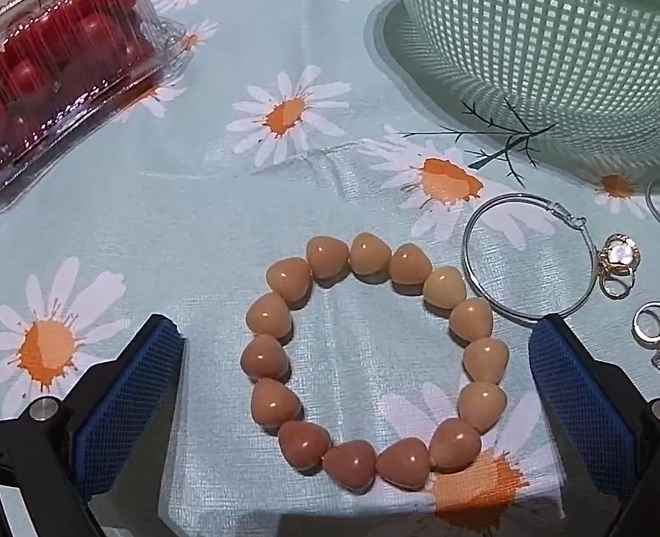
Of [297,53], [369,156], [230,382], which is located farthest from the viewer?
[297,53]

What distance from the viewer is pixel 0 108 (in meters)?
0.16

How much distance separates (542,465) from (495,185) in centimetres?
9.2

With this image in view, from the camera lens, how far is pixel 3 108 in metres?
0.16

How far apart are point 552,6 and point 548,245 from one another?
0.08m

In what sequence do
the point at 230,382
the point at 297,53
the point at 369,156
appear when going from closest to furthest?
the point at 230,382
the point at 369,156
the point at 297,53

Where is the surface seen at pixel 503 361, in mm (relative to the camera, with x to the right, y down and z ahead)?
(43, 25, 101)

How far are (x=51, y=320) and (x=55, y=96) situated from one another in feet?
0.42

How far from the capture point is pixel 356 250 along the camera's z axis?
12.1 centimetres

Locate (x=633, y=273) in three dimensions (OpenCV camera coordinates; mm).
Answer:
(97, 5, 114)

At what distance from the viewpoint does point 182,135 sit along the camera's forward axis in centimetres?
17.4

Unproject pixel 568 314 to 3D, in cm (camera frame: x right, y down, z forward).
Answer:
(6.8, 1.5, 11.0)

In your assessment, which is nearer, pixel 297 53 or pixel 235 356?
pixel 235 356

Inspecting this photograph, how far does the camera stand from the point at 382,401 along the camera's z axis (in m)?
0.10

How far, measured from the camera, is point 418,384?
105 millimetres

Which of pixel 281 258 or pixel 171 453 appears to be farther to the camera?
pixel 281 258

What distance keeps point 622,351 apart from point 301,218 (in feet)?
0.35

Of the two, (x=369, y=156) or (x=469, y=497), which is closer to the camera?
(x=469, y=497)

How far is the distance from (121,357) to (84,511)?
47 mm

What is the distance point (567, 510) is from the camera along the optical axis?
0.271 feet

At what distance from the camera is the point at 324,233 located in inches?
5.25

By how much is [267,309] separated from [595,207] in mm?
116

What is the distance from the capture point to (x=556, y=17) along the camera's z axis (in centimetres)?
10.7
